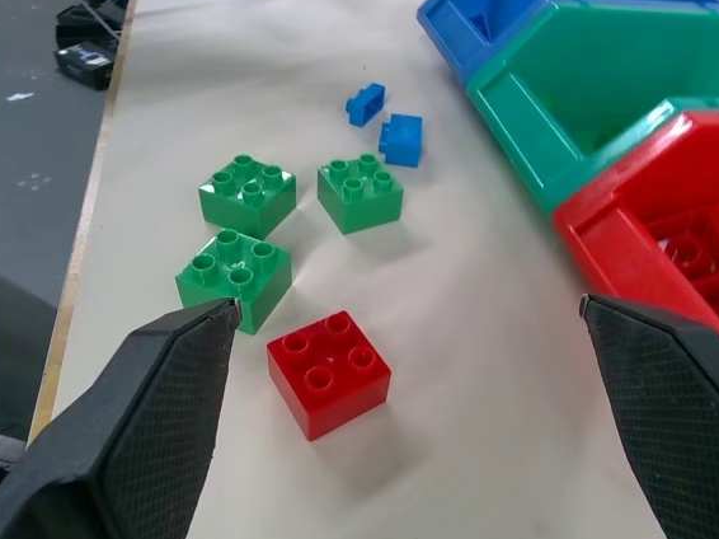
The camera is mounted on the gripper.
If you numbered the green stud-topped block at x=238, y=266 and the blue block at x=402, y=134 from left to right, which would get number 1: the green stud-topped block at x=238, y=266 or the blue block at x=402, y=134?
The green stud-topped block
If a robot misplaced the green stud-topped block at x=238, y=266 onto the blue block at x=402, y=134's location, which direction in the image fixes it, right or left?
Left
